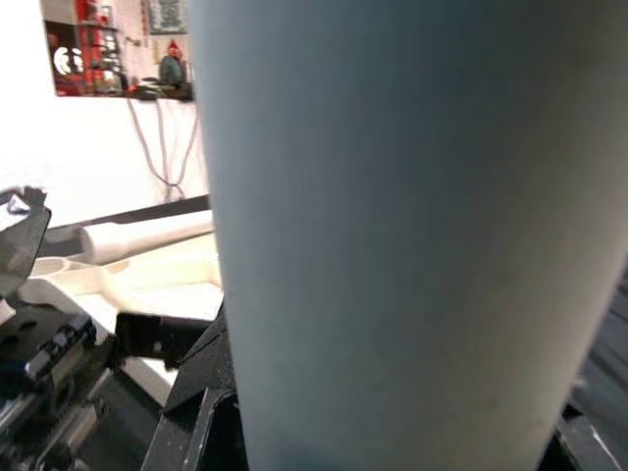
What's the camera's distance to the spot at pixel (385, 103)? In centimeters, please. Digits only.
4
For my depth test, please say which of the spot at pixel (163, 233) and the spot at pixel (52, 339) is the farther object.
spot at pixel (163, 233)
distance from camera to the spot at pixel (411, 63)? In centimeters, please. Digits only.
4
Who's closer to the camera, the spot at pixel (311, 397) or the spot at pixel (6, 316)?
spot at pixel (311, 397)
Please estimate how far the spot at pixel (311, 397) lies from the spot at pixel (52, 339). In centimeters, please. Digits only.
16
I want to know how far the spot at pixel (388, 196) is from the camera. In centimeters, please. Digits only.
4
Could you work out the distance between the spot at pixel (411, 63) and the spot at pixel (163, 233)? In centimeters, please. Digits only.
55
